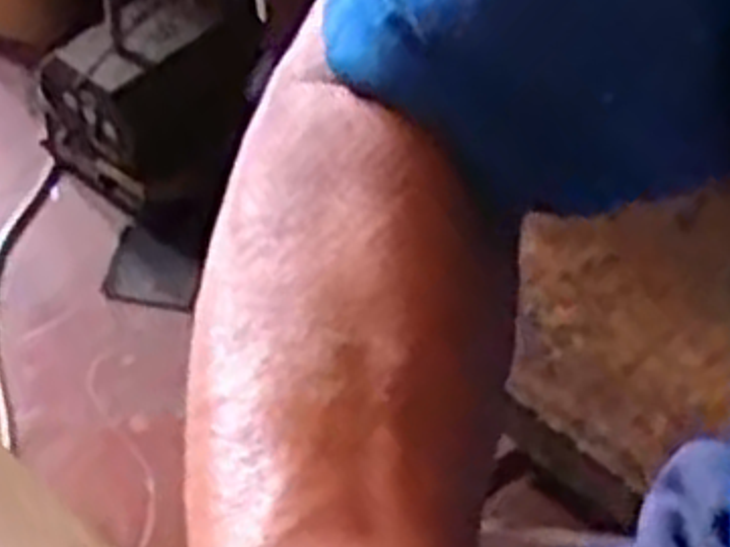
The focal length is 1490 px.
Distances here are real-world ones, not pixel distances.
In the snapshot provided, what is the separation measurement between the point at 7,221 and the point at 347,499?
46.98 inches

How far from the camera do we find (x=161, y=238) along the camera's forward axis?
1353 mm

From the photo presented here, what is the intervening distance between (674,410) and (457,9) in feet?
1.411

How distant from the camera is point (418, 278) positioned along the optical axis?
327mm

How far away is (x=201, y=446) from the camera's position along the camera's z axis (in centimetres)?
31.8

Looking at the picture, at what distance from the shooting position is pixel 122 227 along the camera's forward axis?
4.705ft

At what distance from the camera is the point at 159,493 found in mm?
1145

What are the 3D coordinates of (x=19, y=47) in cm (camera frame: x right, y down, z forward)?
(-37.0, -24.5, 158.9)

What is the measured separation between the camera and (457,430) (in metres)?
0.319

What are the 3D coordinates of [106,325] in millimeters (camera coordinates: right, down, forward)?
(-235, 46, 1351)

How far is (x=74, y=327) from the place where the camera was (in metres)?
1.354

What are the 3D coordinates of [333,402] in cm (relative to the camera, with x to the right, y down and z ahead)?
(-0.6, 2.6, 30.6)

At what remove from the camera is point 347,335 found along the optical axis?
317mm

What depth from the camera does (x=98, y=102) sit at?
1.351m

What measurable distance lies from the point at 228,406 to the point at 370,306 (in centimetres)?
3.6
